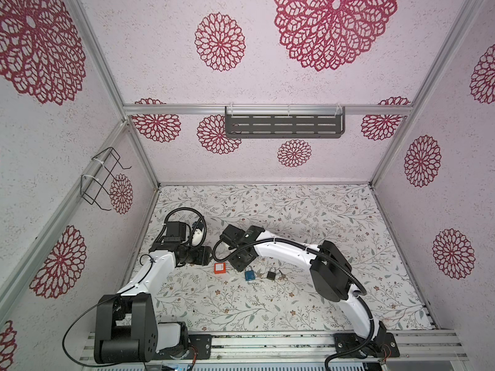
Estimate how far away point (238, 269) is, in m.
0.80
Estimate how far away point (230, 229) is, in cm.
73.3
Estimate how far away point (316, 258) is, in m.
0.55
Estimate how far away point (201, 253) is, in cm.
78.9
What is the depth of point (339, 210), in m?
1.13
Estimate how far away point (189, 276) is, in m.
0.91
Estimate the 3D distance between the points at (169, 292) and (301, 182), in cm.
84.5
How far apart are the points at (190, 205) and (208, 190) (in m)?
0.13
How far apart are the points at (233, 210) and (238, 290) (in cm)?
39.4
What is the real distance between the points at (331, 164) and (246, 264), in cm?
71.2
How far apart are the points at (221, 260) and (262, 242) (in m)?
0.16
